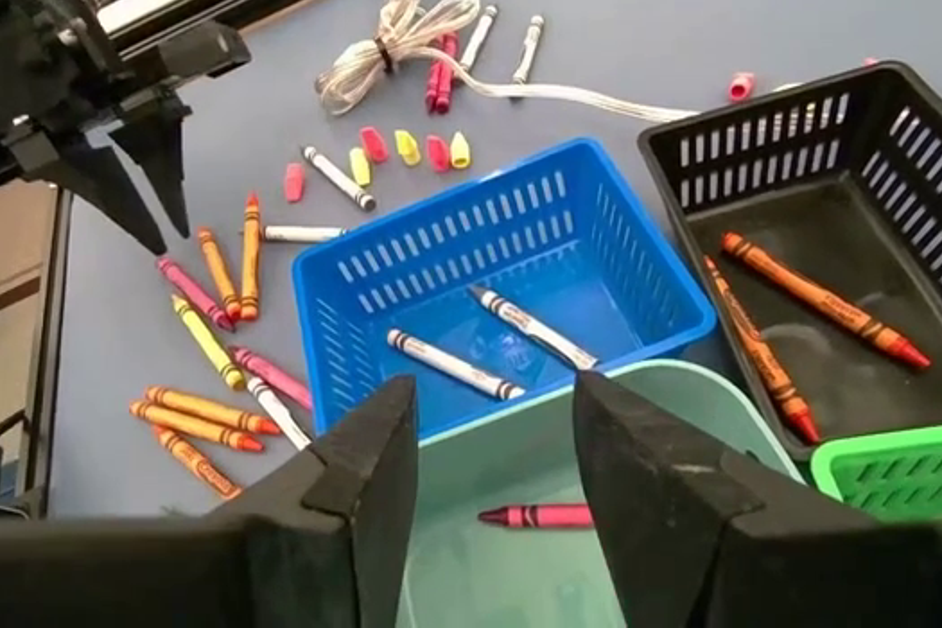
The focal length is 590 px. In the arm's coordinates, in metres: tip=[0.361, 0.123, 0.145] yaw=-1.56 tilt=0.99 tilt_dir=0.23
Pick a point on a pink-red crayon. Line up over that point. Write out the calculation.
Pink-red crayon: pixel (546, 517)
Where the gripper would land: (589, 552)
Gap right in the picture ≈ -0.014 m
Gap up in the picture ≈ 0.013 m
Picture right, in the arm's axes = (cos(yaw), sin(yaw)) = (cos(-1.56), sin(-1.56)) = (0.011, -1.000)
Picture up, in the arm's axes = (-sin(yaw), cos(yaw)) = (1.000, 0.011)
Move = gap right × picture right + gap up × picture up = -0.014 × (0.011, -1.000) + 0.013 × (1.000, 0.011) = (0.013, 0.014) m
New position = tip + move = (0.361, 0.123) + (0.013, 0.014) = (0.374, 0.137) m
Length of the move = √(0.013² + 0.014²) = 0.019 m
Already lined up (within 0.02 m)? 0.019 < 0.02, so yes
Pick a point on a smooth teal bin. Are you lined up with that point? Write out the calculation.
Smooth teal bin: pixel (494, 576)
Where the gripper would land: (589, 552)
Gap right in the picture ≈ -0.037 m
Gap up in the picture ≈ -0.007 m
Picture right, in the arm's axes = (cos(yaw), sin(yaw)) = (cos(-1.56), sin(-1.56)) = (0.011, -1.000)
Picture up, in the arm's axes = (-sin(yaw), cos(yaw)) = (1.000, 0.011)
Move = gap right × picture right + gap up × picture up = -0.037 × (0.011, -1.000) + (-0.007) × (1.000, 0.011) = (-0.007, 0.037) m
New position = tip + move = (0.361, 0.123) + (-0.007, 0.037) = (0.354, 0.160) m
Length of the move = √((-0.007)² + 0.037²) = 0.038 m
Lined up (within 0.02 m)? 0.038 ≥ 0.02, so no
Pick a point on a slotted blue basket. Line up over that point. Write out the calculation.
Slotted blue basket: pixel (539, 232)
Where the gripper would land: (589, 552)
Gap right in the picture ≈ -0.002 m
Gap up in the picture ≈ 0.149 m
Picture right, in the arm's axes = (cos(yaw), sin(yaw)) = (cos(-1.56), sin(-1.56)) = (0.011, -1.000)
Picture up, in the arm's axes = (-sin(yaw), cos(yaw)) = (1.000, 0.011)
Move = gap right × picture right + gap up × picture up = -0.002 × (0.011, -1.000) + 0.149 × (1.000, 0.011) = (0.149, 0.004) m
New position = tip + move = (0.361, 0.123) + (0.149, 0.004) = (0.510, 0.127) m
Length of the move = √(0.149² + 0.004²) = 0.149 m
Already lined up (within 0.02 m)? 0.149 ≥ 0.02, so no
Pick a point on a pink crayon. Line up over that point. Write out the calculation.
Pink crayon: pixel (171, 270)
Where the gripper would land: (589, 552)
Gap right in the picture ≈ -0.235 m
Gap up in the picture ≈ 0.180 m
Picture right, in the arm's axes = (cos(yaw), sin(yaw)) = (cos(-1.56), sin(-1.56)) = (0.011, -1.000)
Picture up, in the arm's axes = (-sin(yaw), cos(yaw)) = (1.000, 0.011)
Move = gap right × picture right + gap up × picture up = -0.235 × (0.011, -1.000) + 0.180 × (1.000, 0.011) = (0.177, 0.237) m
New position = tip + move = (0.361, 0.123) + (0.177, 0.237) = (0.538, 0.360) m
Length of the move = √(0.177² + 0.237²) = 0.296 m
Already lined up (within 0.02 m)? 0.296 ≥ 0.02, so no
